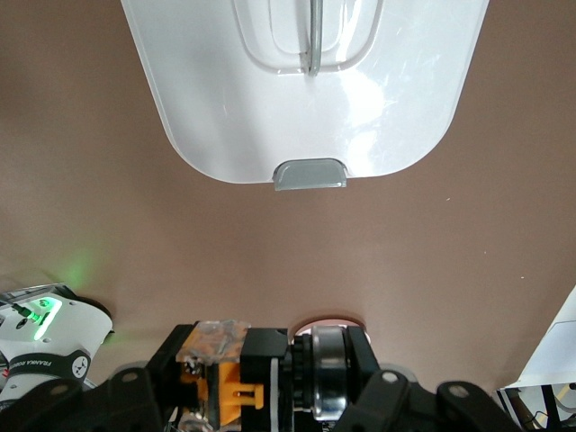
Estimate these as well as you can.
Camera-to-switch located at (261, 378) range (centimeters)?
12.2 cm
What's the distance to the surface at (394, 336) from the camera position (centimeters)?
81.2 cm
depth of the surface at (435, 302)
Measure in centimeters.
72.4 cm
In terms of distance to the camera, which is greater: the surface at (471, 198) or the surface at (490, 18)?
The surface at (471, 198)
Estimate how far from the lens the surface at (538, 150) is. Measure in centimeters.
47.9 cm
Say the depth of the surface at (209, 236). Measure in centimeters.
57.3 cm
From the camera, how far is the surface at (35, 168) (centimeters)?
47.7 cm
